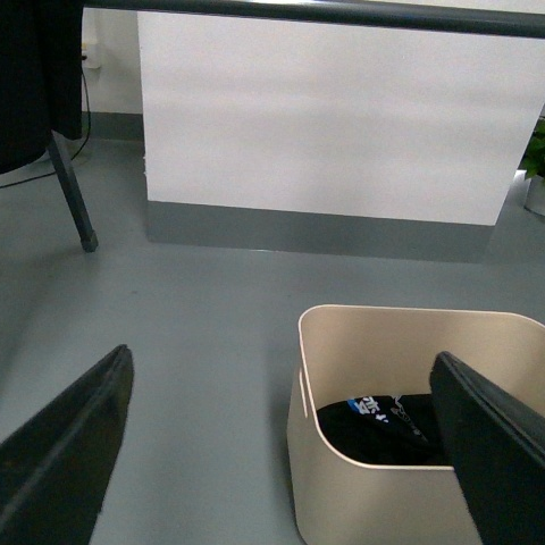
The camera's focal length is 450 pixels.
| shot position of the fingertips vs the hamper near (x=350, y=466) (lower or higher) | higher |
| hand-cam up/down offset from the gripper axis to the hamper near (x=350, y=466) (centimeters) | 33.2 down |
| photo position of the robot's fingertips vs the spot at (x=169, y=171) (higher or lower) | lower |
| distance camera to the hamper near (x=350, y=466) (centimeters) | 46.5 |
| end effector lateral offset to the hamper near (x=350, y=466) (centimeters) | 10.8 right |
